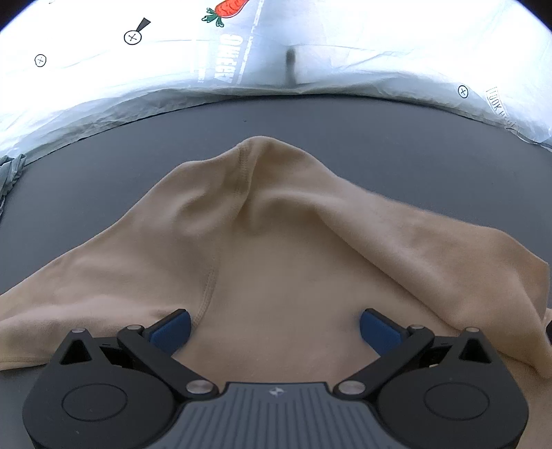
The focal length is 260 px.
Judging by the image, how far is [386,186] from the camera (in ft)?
0.74

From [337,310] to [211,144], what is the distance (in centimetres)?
22.7

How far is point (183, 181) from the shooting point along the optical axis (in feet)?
0.56

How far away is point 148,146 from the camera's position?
28.2 centimetres

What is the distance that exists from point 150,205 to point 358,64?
0.36 m

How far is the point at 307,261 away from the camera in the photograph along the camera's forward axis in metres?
0.17

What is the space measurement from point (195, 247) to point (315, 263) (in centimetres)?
7.9

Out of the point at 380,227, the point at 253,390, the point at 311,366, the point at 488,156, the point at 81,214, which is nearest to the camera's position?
the point at 253,390

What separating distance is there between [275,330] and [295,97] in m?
0.34

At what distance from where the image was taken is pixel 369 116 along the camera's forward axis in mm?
306

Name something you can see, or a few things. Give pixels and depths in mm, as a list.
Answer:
- white plastic sheet [242, 59]: 289 mm
- beige garment [276, 249]: 175 mm
- dark grey table [397, 138]: 275 mm

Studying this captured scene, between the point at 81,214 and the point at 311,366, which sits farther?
the point at 81,214

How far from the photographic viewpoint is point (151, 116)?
0.34m

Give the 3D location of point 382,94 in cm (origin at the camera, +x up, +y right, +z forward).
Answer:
(26.4, 17.9, 34.3)

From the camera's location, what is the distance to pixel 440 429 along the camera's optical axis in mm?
40

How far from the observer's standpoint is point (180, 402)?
5.9cm

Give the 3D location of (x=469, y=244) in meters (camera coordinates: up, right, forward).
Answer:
(0.007, 0.143, 0.151)

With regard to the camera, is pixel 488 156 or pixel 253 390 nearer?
pixel 253 390
